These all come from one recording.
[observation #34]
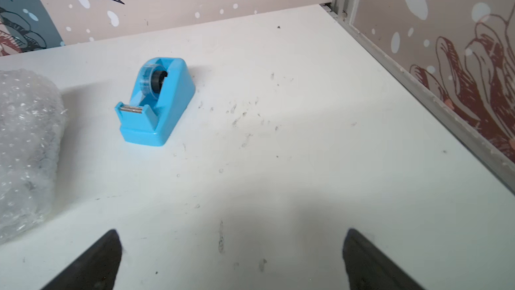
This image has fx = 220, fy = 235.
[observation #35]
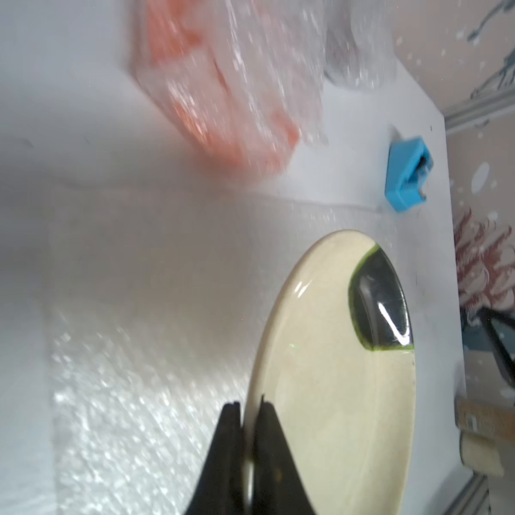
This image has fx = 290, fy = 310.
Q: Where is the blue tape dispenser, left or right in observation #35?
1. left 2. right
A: 2
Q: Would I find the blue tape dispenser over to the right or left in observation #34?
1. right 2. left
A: 2
